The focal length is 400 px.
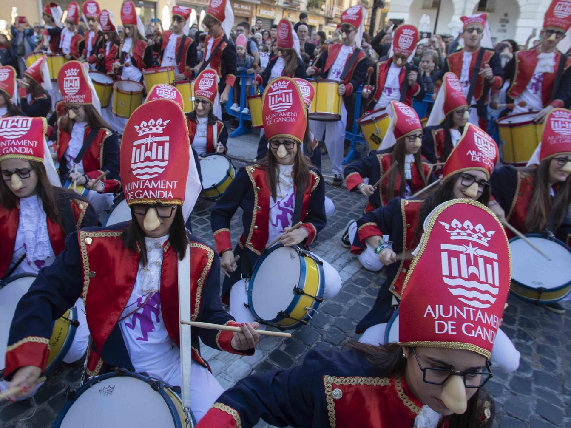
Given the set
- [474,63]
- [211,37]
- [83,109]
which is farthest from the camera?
[211,37]

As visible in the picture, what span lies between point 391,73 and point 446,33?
1181 inches

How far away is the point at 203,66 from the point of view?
8.63 m

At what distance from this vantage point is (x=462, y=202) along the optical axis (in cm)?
152

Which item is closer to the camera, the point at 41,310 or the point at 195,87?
the point at 41,310

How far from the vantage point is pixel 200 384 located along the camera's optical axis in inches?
94.1

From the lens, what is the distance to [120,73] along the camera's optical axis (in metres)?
9.14

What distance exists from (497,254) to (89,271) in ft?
6.44

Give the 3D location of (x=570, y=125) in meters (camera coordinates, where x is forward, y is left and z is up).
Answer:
(4.08, -2.70, 0.86)

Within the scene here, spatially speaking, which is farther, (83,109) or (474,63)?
(474,63)

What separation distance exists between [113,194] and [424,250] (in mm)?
4363

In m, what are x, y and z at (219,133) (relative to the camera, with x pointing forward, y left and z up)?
(6.59, 1.13, 1.36)

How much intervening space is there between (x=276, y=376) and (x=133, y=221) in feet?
3.66

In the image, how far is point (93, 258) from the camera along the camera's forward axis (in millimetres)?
2172

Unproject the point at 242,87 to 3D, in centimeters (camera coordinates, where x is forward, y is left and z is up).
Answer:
(1078, 121, 349)

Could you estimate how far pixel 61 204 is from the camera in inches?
124

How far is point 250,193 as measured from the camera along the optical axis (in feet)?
12.7

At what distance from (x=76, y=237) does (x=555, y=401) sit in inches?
149

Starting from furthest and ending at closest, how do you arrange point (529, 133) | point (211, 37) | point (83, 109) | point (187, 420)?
1. point (211, 37)
2. point (529, 133)
3. point (83, 109)
4. point (187, 420)

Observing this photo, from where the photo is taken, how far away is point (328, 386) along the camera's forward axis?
166cm

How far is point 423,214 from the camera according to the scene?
10.7 feet

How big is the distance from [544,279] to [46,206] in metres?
4.44

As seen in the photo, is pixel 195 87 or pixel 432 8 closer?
pixel 195 87
